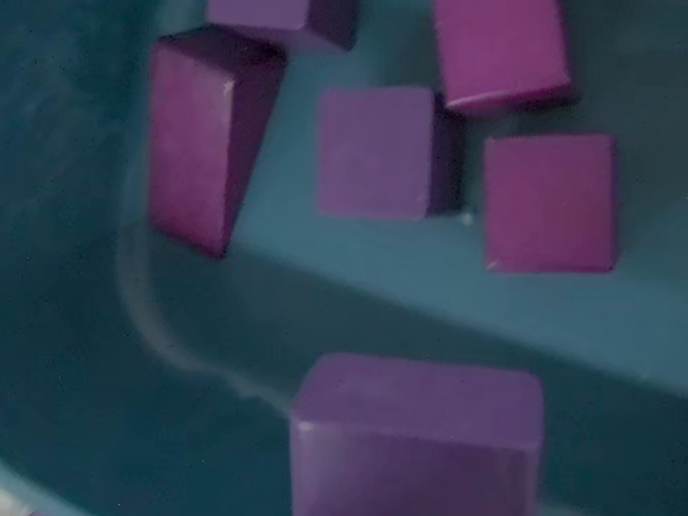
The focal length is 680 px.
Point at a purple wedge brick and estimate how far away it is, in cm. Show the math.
Pixel: (217, 71)
Edges: (150, 122), (256, 155)
Size in the image = √((256 - 150)² + (155 - 122)²) = 111 px
Actual size ≈ 3.0 cm
Distance from the camera = focal length · actual size / size in the image = 680 · 3.0 / 111 = 18.4 cm
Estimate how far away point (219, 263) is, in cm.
19.1
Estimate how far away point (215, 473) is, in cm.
16.6
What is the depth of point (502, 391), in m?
0.08
